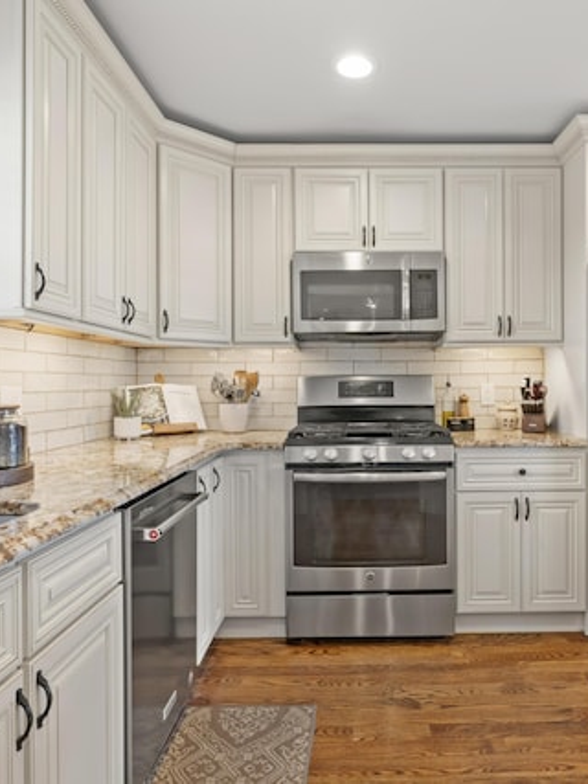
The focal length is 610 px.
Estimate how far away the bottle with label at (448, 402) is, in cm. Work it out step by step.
Edges: (446, 377), (450, 427)
Actual size ≈ 29.1 cm
Apparent size = √((450 − 446)² + (427 − 377)²) = 50 px
Distance = focal length × actual size / apparent size = 610 × 29.1 / 50 = 355.0 cm
